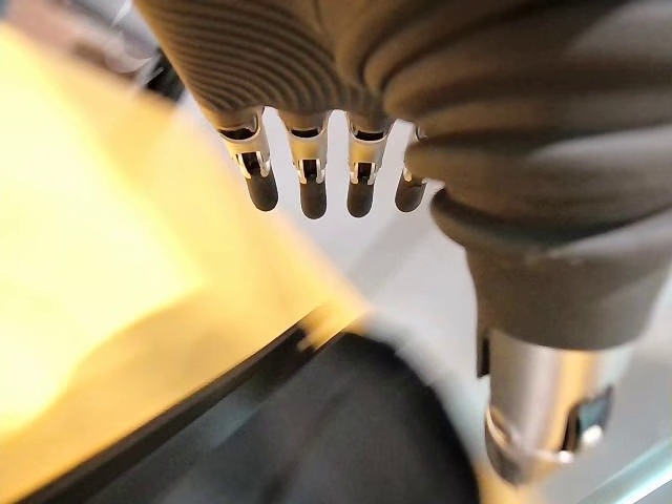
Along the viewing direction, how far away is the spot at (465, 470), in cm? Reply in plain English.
That's 14.1 centimeters.
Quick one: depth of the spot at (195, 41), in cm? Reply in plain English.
Roughly 6.5 centimeters.
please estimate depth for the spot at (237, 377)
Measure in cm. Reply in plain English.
Looks like 12.2 centimeters.
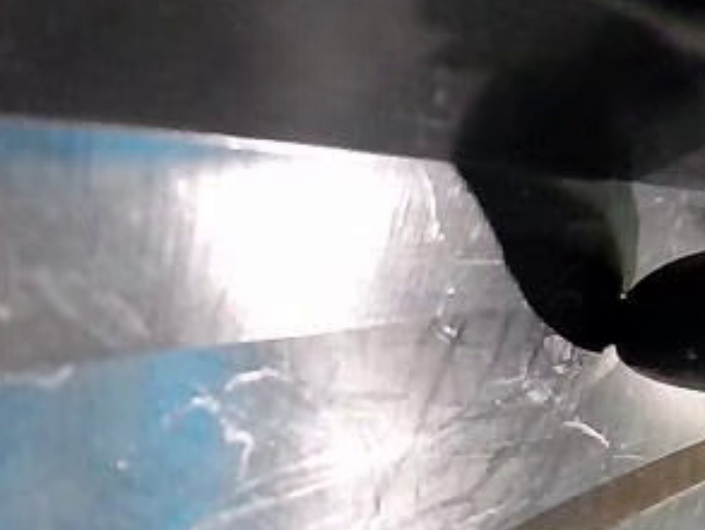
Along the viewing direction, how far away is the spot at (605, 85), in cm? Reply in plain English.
That's 8.7 centimeters.
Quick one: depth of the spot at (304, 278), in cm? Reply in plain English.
Roughly 8.9 centimeters.
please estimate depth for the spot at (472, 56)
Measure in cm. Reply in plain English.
Looks like 7.8 centimeters.
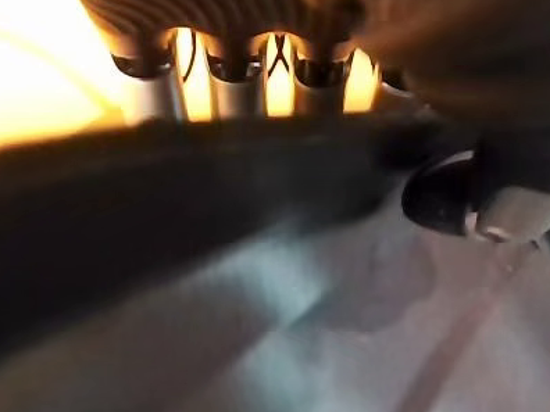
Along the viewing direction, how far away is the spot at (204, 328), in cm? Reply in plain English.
That's 13.7 centimeters.
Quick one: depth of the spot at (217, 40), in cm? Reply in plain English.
Roughly 9.6 centimeters.
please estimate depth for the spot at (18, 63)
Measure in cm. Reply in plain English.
Looks like 14.2 centimeters.
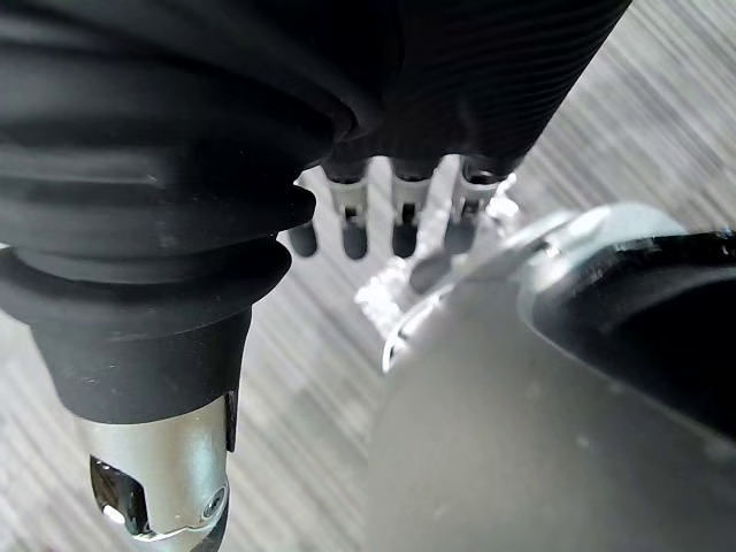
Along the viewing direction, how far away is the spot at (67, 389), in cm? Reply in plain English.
That's 5.6 centimeters.
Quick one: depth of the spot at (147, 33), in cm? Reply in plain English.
Roughly 3.4 centimeters.
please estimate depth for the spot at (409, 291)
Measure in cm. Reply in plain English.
Looks like 57.0 centimeters.
